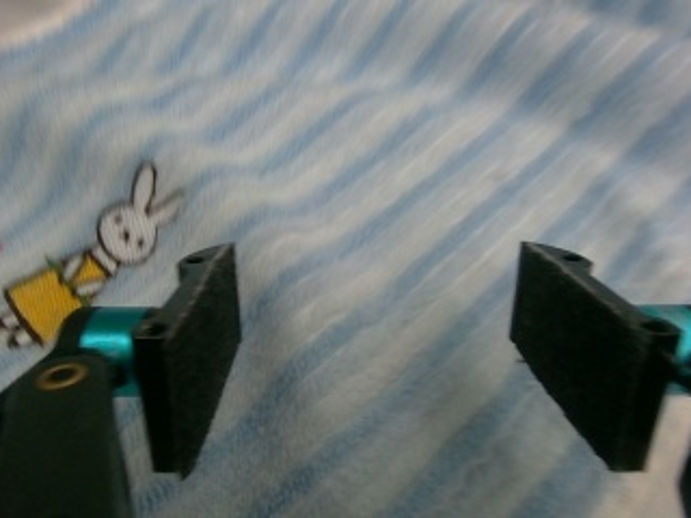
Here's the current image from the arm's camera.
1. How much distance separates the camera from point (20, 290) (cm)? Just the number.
13.0
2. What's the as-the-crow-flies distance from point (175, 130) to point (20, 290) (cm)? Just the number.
7.3
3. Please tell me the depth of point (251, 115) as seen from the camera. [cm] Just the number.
17.1
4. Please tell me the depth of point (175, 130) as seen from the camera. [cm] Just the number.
16.6
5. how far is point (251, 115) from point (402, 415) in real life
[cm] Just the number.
11.8
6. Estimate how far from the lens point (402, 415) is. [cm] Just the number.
11.2
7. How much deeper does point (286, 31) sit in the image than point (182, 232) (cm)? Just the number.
6.2
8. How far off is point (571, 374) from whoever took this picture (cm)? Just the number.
8.1
